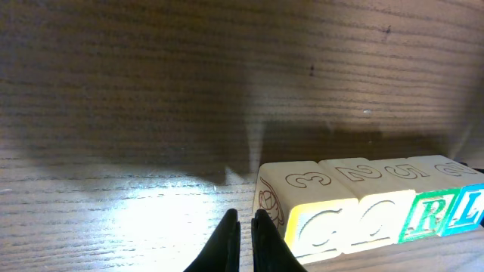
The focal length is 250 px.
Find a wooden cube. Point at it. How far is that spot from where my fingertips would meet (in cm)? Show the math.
Where the fingertips would meet: pixel (241, 223), depth ≈ 9.5 cm
Wooden cube: pixel (310, 204), depth ≈ 8.5 cm
Forward = object depth - fingertip depth = 8.5 - 9.5 = -1.0 cm
Right of the fingertips ≈ 2.4 cm
Down from the fingertips ≈ -1.0 cm
Total distance = √(forward² + right² + down²) = √((-1.0)² + 2.4² + (-1.0)²) = 2.8 cm
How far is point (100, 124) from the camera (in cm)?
8.2
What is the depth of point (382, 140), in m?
0.127
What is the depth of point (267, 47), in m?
0.090
